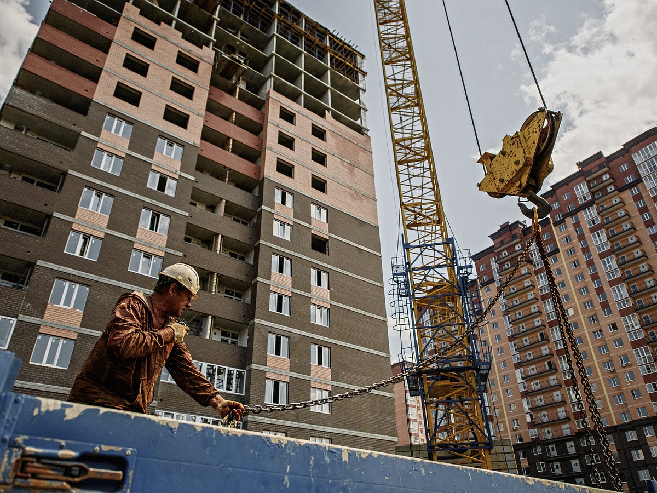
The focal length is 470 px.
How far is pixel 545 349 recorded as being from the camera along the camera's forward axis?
5994cm

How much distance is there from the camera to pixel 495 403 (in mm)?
67375

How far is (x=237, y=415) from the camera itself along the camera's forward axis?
4.04 metres

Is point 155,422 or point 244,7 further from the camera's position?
point 244,7

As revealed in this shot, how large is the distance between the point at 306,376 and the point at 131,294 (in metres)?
22.8

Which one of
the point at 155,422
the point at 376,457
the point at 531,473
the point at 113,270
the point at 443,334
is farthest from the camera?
the point at 531,473

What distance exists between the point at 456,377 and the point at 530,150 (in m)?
20.4

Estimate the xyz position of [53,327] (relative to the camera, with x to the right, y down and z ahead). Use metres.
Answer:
(-11.17, 3.30, 19.02)

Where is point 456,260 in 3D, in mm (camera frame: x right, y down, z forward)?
(7804, 852, 28594)

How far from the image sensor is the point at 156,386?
2059cm

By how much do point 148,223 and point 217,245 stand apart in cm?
438

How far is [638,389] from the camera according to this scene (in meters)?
49.4

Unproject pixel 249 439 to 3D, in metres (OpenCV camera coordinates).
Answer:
(-0.45, 1.08, 2.64)

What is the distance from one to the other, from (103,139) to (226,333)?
40.0 feet

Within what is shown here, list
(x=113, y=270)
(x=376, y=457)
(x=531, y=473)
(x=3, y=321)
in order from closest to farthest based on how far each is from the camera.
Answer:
1. (x=376, y=457)
2. (x=3, y=321)
3. (x=113, y=270)
4. (x=531, y=473)

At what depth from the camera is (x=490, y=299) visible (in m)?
72.4

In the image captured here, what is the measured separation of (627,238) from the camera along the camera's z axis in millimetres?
54688

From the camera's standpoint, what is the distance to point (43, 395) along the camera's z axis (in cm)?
1784

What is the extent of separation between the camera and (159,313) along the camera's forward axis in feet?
12.6

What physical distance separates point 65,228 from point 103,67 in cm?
1106

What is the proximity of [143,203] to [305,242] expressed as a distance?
1009cm

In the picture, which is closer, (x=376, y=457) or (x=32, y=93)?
(x=376, y=457)

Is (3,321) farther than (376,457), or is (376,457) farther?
(3,321)
